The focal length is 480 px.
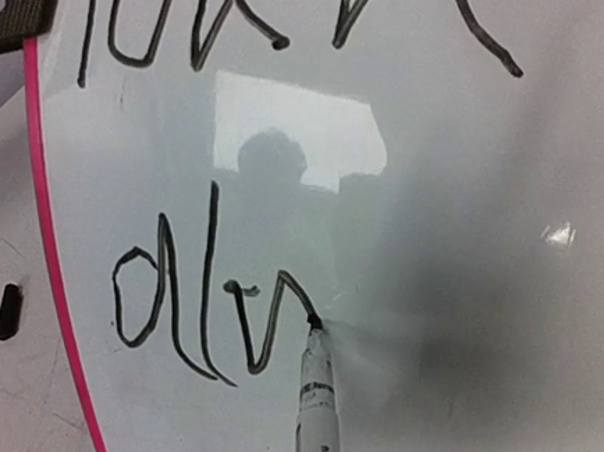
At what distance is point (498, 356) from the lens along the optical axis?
125mm

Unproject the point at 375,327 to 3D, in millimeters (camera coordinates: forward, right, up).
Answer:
(132, 21, -29)

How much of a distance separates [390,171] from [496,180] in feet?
0.088

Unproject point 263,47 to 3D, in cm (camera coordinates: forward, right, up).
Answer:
(11.6, -1.0, 4.5)

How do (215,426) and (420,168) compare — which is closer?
(420,168)

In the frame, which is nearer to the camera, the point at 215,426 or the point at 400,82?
the point at 400,82

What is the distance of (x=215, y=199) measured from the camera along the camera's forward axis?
0.432 feet

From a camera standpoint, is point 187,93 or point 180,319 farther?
point 180,319

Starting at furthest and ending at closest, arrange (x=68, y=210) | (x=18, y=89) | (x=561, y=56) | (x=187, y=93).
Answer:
(x=18, y=89) → (x=68, y=210) → (x=187, y=93) → (x=561, y=56)

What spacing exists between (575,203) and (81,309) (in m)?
0.160

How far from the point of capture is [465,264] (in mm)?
120

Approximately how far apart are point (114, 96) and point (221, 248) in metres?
0.055

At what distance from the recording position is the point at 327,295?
0.132m

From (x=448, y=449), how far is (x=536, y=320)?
0.175ft

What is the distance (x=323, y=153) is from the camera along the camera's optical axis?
0.396 feet

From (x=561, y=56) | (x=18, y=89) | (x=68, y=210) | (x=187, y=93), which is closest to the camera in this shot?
(x=561, y=56)

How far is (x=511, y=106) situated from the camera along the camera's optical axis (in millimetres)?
106

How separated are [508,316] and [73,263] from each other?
0.456 ft

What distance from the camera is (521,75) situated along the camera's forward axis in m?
0.103

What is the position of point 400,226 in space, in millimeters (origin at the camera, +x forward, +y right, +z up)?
(122, 25, 0)

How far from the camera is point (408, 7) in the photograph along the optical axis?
105 mm

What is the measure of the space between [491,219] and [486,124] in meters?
0.024

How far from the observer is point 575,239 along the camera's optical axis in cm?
11.1
